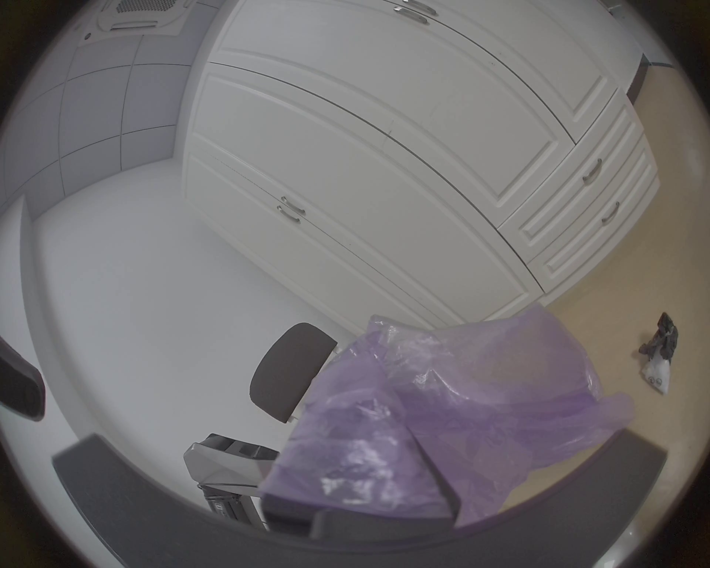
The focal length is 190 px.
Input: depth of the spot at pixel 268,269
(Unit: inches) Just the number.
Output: 35.6
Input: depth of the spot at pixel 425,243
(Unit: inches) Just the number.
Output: 24.3
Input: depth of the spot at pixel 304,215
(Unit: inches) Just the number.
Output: 27.1
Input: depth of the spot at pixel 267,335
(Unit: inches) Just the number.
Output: 32.5
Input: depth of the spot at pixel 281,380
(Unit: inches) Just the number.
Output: 25.4
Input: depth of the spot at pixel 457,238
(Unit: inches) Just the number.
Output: 22.5
